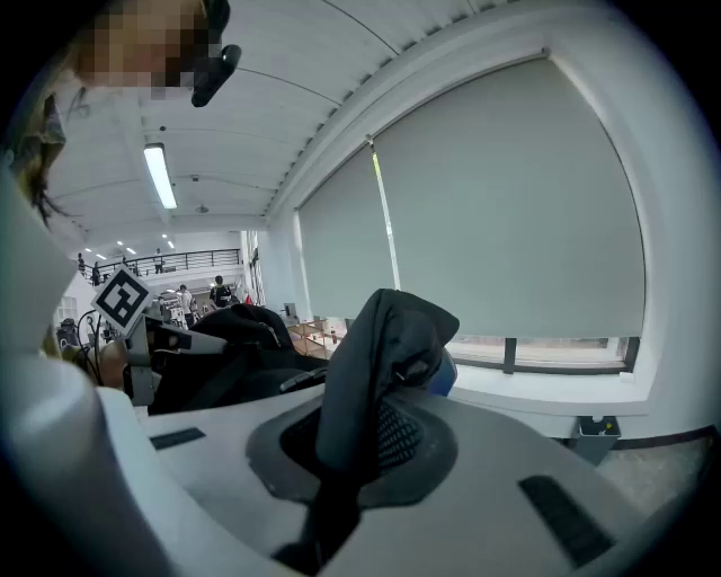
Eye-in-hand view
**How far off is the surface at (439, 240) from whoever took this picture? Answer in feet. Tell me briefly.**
Close to 3.6 ft.

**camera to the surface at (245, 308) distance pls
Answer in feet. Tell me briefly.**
It's about 0.8 ft away.

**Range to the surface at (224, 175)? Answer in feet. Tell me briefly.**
Estimated at 5.2 ft.

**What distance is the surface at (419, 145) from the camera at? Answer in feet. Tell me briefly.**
It's roughly 3.4 ft from the lens.

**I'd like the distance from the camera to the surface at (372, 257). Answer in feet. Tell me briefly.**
Roughly 5.1 ft.

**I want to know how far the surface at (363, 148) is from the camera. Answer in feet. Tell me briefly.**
Roughly 4.7 ft.

